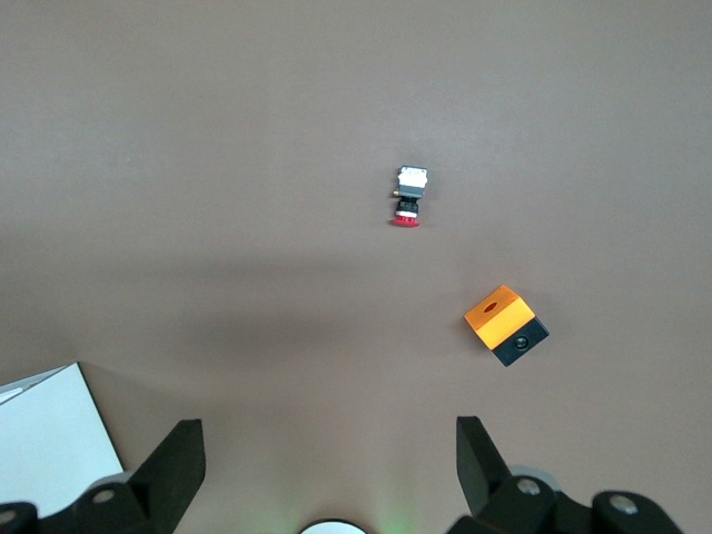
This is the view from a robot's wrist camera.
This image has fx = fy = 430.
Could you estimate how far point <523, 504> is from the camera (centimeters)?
9.8
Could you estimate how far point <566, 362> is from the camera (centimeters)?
62.6
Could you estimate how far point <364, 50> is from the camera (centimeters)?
55.9
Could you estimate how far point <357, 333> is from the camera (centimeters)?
63.0
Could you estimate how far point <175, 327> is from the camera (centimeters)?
63.8
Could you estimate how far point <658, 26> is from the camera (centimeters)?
54.0
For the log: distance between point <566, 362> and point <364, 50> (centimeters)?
52.0
